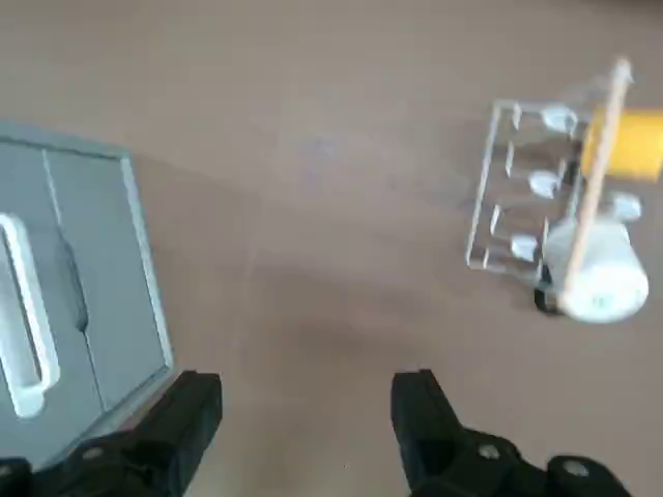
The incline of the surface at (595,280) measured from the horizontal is 19 degrees.
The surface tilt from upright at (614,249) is 38 degrees.
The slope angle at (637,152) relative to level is 23 degrees.
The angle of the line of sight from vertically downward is 8 degrees.
